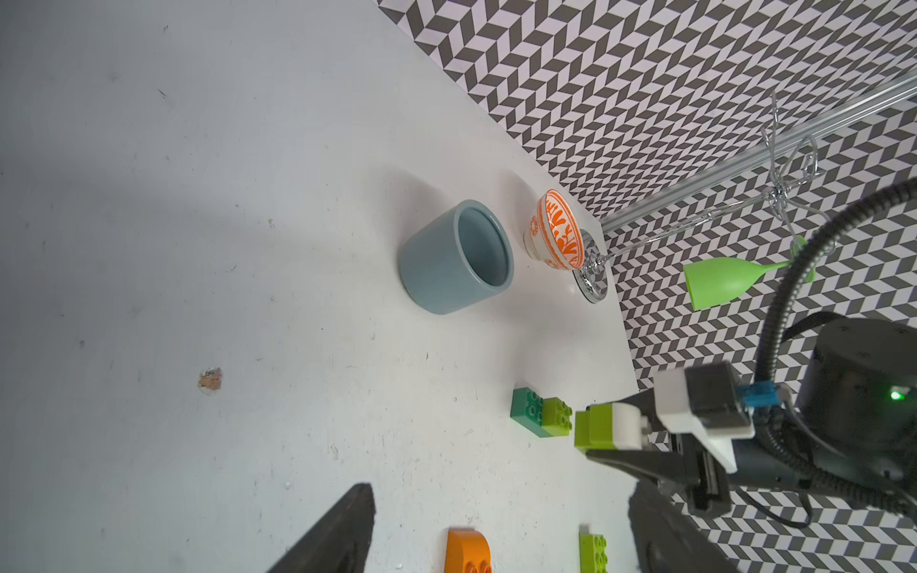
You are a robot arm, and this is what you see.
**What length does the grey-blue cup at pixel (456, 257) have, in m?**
0.102 m.

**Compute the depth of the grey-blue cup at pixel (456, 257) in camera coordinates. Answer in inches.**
Roughly 9.6 in from the viewpoint.

